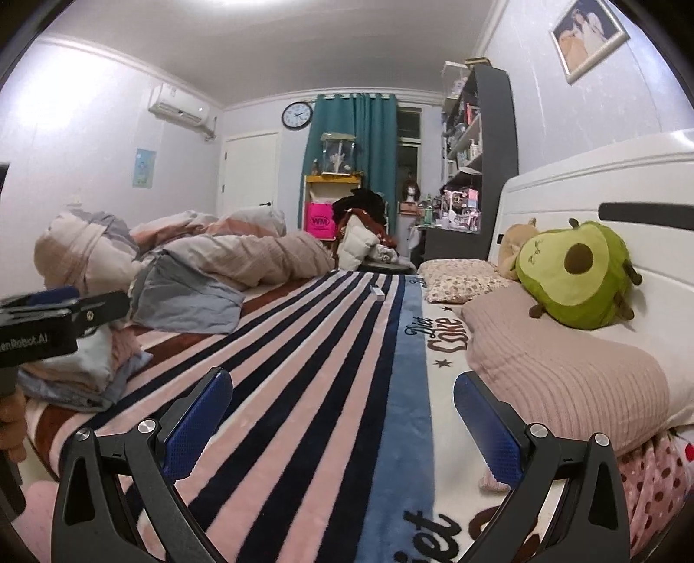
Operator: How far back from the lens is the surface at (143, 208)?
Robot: 7.0 feet.
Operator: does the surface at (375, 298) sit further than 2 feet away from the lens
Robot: Yes.
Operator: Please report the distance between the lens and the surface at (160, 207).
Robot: 7.8 feet.
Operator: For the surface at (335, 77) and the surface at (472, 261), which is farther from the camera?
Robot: The surface at (335, 77).
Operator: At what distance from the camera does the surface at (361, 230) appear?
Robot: 6.9 feet.
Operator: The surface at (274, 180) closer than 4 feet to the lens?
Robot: No.
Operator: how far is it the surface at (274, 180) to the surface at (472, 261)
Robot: 9.0 feet.
